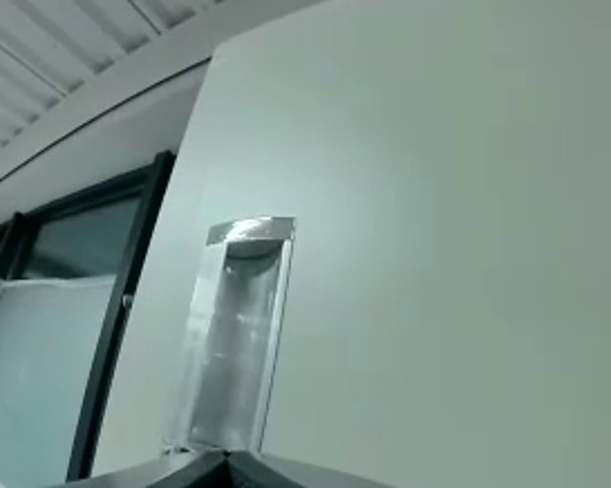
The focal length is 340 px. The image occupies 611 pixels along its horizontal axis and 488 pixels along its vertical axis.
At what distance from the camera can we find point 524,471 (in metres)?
0.073

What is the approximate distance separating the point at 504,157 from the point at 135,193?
1.831 meters

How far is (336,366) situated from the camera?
0.106 meters

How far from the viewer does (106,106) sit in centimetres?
130.7

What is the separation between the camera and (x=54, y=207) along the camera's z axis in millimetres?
1927

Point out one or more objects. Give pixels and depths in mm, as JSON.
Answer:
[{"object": "locker door", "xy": [531, 292], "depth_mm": 95}, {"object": "recessed handle", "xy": [242, 303], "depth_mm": 129}]

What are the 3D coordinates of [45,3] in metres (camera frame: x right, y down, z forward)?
(-1.010, -1.067, 1.026)

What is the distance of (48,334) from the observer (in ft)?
4.523

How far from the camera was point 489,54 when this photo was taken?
14.2 centimetres

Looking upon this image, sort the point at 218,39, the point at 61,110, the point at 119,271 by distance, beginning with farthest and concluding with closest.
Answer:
1. the point at 61,110
2. the point at 119,271
3. the point at 218,39

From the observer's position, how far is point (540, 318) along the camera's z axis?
91 millimetres

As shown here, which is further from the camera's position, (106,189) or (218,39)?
(106,189)

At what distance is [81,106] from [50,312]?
1098 millimetres

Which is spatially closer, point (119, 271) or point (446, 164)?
point (446, 164)

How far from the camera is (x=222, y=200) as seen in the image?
0.162m

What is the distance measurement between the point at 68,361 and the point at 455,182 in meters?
1.671

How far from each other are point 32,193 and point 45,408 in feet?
4.925

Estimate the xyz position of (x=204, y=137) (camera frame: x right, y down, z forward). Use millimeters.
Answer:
(-58, -65, 195)
